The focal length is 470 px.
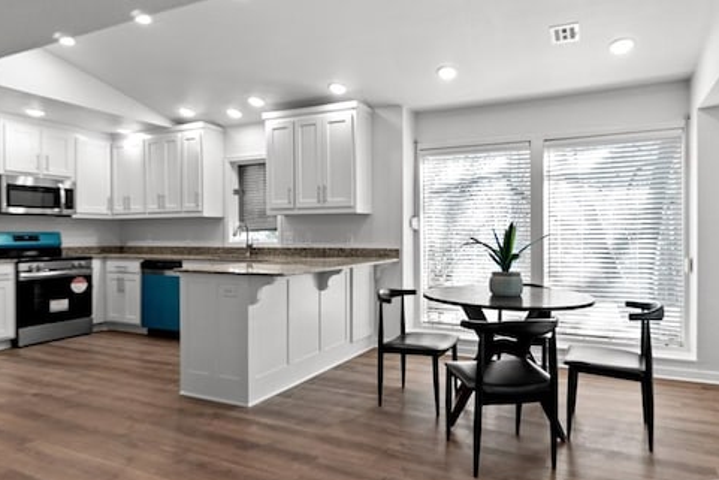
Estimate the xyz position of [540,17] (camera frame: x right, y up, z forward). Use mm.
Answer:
(1274, 1558, 3287)

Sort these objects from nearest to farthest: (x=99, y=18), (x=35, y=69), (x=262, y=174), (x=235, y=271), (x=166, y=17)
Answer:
1. (x=99, y=18)
2. (x=235, y=271)
3. (x=166, y=17)
4. (x=35, y=69)
5. (x=262, y=174)

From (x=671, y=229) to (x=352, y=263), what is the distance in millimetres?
2781

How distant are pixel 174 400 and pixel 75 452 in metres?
0.85

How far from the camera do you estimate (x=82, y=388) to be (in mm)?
3818

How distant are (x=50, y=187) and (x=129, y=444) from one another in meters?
4.15

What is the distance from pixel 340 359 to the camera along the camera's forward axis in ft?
14.5

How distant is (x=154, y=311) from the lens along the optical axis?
5.73 metres

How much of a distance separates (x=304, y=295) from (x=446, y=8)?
2.39 meters

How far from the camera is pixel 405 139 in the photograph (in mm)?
4898

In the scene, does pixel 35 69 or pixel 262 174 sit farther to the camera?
pixel 262 174

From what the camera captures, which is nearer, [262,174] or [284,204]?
[284,204]

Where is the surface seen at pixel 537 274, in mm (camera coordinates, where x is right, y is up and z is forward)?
(1712, -332, 4402)

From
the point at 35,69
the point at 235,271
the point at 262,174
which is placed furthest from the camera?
the point at 262,174

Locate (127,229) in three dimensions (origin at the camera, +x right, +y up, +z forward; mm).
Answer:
(-3214, 133, 6938)

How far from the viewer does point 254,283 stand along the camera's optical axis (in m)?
3.29

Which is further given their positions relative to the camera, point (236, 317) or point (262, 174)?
point (262, 174)

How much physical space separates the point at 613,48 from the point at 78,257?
5.90 metres

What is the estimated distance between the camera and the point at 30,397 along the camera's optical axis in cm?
362

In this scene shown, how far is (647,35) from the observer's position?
3.29 metres

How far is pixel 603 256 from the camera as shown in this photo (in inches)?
163

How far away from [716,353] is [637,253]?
1001 millimetres

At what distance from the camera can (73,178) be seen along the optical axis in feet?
19.8
